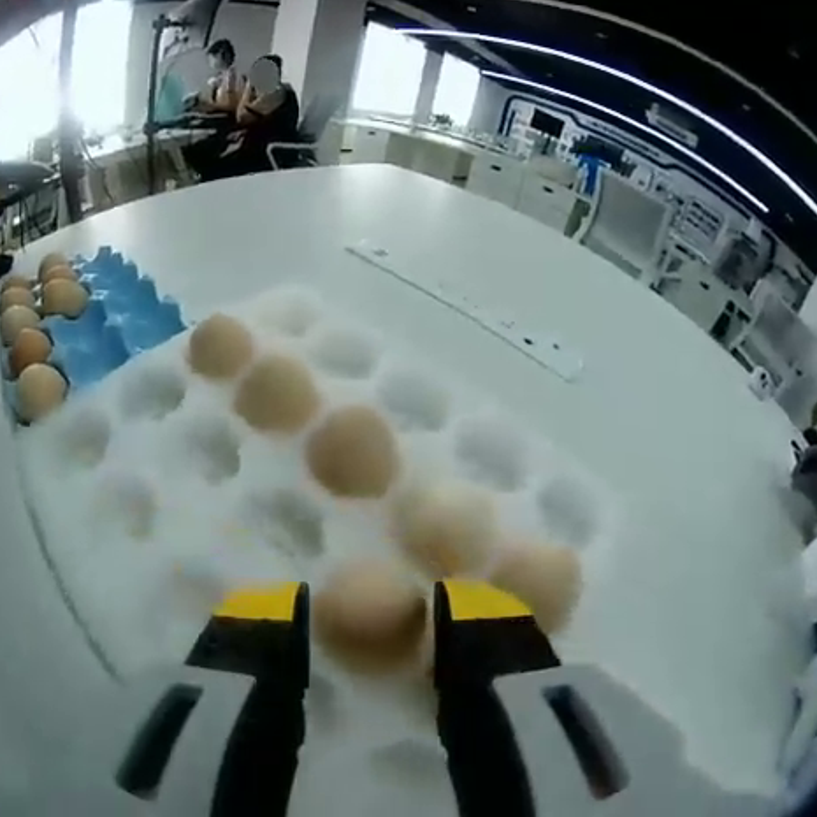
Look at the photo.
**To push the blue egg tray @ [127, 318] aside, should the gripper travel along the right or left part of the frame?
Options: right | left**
left

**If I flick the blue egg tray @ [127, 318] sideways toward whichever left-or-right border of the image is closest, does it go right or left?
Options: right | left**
left

